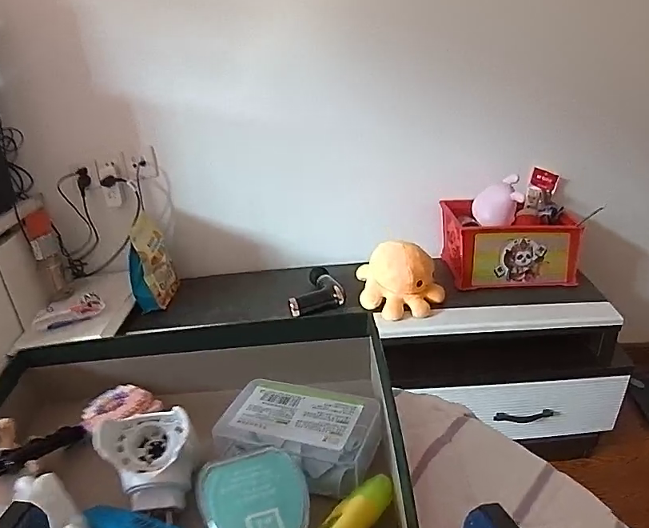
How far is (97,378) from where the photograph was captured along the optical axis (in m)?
0.342

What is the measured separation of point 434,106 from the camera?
1.202 m

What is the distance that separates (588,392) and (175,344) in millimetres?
1054

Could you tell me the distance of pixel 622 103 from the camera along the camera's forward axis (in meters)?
1.174

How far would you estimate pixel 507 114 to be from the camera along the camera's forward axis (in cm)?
120.3

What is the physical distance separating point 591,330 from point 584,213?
1.450ft

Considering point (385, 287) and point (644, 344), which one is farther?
point (644, 344)

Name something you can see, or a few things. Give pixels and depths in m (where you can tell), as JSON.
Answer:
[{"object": "clear plastic case", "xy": [298, 422]}, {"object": "low dark cabinet", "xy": [494, 334], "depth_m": 1.007}, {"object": "teal lidded case", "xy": [254, 514], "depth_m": 0.209}, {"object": "red crate", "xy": [514, 246], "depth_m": 1.114}, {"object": "dark green box", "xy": [410, 462]}, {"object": "yellow plush octopus", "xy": [398, 278], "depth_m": 1.057}]

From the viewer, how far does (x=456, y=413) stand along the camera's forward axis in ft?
1.033

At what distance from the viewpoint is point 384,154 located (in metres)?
1.249

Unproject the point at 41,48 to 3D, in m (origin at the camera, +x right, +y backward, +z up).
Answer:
(-0.724, -1.100, 0.636)

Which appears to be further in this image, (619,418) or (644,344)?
(644,344)

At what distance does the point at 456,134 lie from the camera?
1.227 metres

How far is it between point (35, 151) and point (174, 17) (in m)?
0.541

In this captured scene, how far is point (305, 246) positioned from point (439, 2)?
759mm

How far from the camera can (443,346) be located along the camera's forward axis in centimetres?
108.9

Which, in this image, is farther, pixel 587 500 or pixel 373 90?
pixel 373 90

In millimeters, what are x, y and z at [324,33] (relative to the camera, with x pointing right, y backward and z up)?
(19, -1137, 579)
